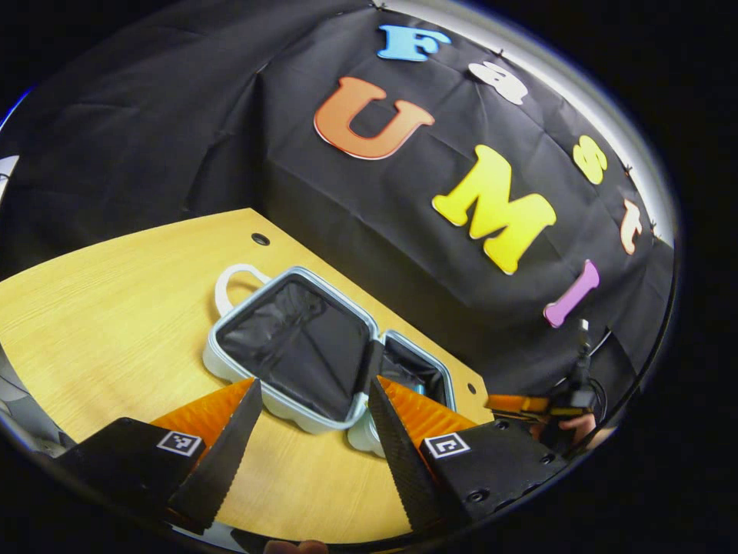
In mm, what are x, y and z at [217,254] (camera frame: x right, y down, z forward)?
(-275, -49, 382)

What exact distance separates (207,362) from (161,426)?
17.6 centimetres

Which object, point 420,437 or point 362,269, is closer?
point 420,437

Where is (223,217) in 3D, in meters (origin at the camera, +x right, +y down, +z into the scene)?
(-0.337, -0.164, 0.484)

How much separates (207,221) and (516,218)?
79.8cm

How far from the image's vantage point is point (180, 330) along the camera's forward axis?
0.223 metres

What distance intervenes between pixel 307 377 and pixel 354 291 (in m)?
0.404

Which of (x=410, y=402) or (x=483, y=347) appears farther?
(x=483, y=347)

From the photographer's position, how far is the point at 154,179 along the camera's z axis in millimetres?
406

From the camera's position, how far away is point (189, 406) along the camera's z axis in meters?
0.079

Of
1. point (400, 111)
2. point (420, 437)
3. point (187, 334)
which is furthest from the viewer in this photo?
point (400, 111)

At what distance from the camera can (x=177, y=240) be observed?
0.325 meters

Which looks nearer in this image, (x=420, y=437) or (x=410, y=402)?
(x=420, y=437)

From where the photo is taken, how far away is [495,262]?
0.647m

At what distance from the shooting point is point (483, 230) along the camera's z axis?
618 millimetres

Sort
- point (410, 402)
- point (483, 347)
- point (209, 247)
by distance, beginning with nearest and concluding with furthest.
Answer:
1. point (410, 402)
2. point (209, 247)
3. point (483, 347)

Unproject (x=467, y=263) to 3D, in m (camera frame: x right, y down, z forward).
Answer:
(0.282, -0.043, 0.652)

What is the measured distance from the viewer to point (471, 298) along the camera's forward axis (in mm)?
689

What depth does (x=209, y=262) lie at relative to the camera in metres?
0.351

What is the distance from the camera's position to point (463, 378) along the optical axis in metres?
0.684

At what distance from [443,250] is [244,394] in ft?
2.036

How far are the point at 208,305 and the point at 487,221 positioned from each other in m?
0.679

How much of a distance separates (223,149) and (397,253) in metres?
0.601
